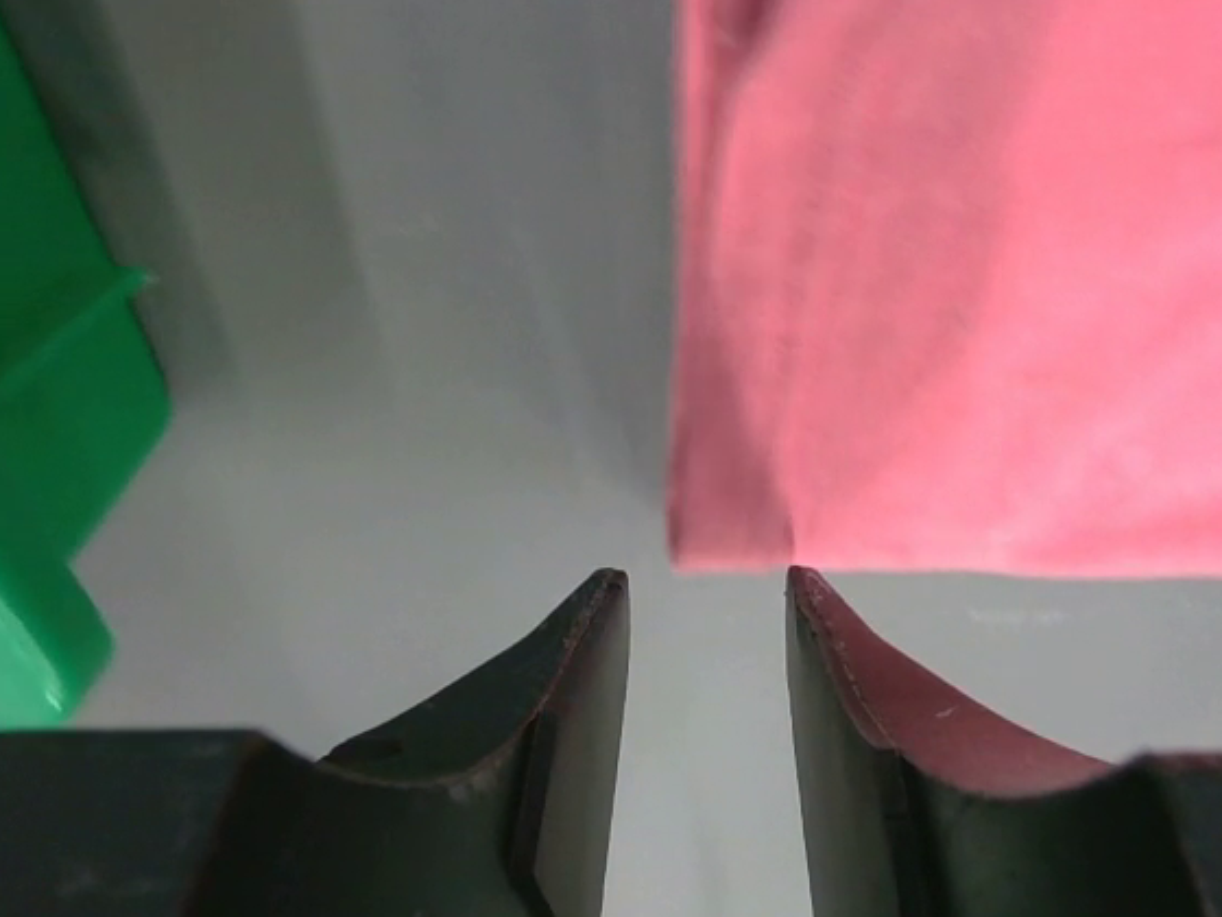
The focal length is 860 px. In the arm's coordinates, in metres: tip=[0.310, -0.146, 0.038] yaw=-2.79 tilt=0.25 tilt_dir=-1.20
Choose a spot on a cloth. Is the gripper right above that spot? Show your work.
Cloth: pixel (1033, 215)
Going straight down, the gripper lands at: (705, 512)
Offset right in the picture ≈ 0.050 m
Offset up in the picture ≈ 0.060 m
Picture right, in the arm's axes = (cos(yaw), sin(yaw)) = (cos(-2.79), sin(-2.79)) = (-0.939, -0.344)
Picture up, in the arm's axes = (-sin(yaw), cos(yaw)) = (0.344, -0.939)
Move = offset right · picture right + offset up · picture up = 0.050 · (-0.939, -0.344) + 0.060 · (0.344, -0.939) = (-0.026, -0.074) m
Target = tip + move = (0.310, -0.146) + (-0.026, -0.074) = (0.284, -0.220) m
Length of the move = √((-0.026)² + (-0.074)²) = 0.078 m
Lined up (within 0.02 m)? 0.078 ≥ 0.02, so no
